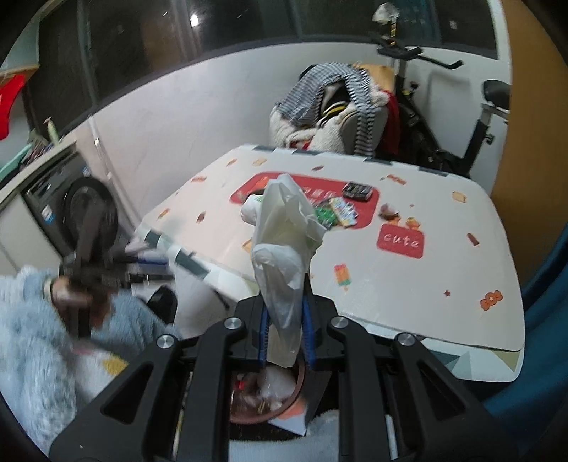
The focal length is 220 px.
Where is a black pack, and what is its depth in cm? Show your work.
Position in the image: (357, 190)
Edges: (342, 189), (371, 194)
Apparent size = √((371 − 342)² + (194 − 189)²) = 29 px
Physical size ≈ 7.0 cm
Distance from the camera = focal length × physical size ÷ apparent size = 220 × 7.0 ÷ 29 = 53.1 cm
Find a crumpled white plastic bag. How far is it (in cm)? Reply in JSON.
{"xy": [284, 242], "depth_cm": 10.3}
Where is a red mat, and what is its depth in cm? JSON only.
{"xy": [369, 210], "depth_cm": 46.4}
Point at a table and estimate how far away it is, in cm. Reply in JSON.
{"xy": [426, 284], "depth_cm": 29.5}
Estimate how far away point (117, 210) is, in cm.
115.8
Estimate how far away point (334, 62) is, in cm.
110.8
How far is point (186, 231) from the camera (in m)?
0.520
